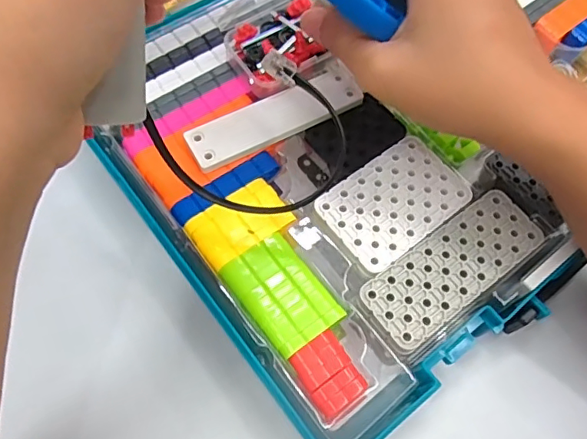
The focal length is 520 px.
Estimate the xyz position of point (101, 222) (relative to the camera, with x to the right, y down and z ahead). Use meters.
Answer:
(-0.114, 0.002, 0.305)

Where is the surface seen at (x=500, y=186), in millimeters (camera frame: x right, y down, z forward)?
(114, -18, 285)

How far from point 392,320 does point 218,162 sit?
0.12 meters

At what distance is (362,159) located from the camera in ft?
0.93

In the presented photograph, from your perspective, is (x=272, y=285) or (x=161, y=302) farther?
(x=161, y=302)

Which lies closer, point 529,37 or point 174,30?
point 529,37

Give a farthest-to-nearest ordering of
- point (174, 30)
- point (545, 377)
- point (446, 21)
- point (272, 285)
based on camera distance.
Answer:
point (174, 30) > point (545, 377) > point (272, 285) > point (446, 21)

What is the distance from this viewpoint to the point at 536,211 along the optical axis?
0.905ft

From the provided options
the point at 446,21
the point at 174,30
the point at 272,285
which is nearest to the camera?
the point at 446,21

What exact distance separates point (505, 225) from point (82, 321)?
0.759 feet

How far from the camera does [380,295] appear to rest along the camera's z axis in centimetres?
25.2

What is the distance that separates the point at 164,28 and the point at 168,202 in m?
0.12

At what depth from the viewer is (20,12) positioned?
0.334 feet

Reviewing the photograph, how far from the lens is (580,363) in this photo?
28.4 centimetres

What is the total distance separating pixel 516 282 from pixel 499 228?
0.03m

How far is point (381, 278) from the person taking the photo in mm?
256

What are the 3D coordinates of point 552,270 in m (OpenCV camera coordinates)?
(0.131, 0.026, 0.261)

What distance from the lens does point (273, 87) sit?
0.940 ft

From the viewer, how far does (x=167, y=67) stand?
29.6 centimetres

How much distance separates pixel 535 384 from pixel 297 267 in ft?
0.47

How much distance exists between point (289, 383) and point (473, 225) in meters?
0.13

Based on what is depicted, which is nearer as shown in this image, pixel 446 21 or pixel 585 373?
pixel 446 21

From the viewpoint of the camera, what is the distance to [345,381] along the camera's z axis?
0.24 meters
